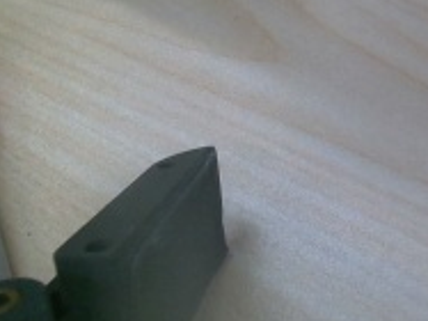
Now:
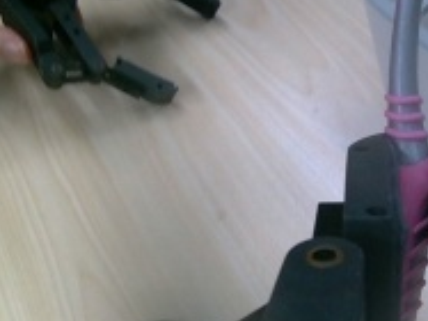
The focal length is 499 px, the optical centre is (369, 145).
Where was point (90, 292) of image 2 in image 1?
out of view
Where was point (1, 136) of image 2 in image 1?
out of view
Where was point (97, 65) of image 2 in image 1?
out of view
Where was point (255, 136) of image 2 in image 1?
out of view
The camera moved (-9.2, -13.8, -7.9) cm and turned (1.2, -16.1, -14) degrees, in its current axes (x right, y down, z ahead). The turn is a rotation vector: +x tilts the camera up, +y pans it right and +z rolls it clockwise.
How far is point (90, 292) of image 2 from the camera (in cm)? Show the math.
Match in image 1: out of view, so can't triangulate
Depth ≈ 27.2 cm
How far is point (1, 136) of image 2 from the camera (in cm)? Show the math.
Match in image 1: out of view, so can't triangulate
Depth ≈ 34.5 cm
